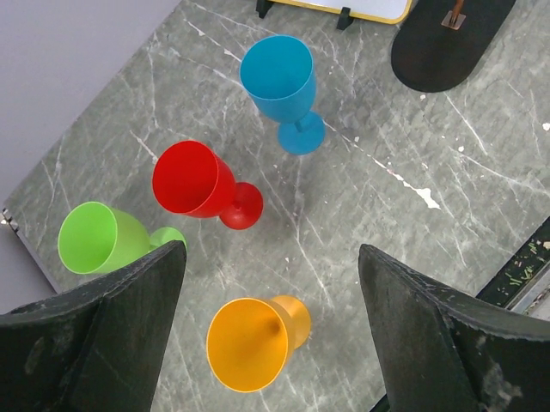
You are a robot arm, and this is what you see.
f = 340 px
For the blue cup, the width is 7.0 cm.
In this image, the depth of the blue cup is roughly 42.6 cm.
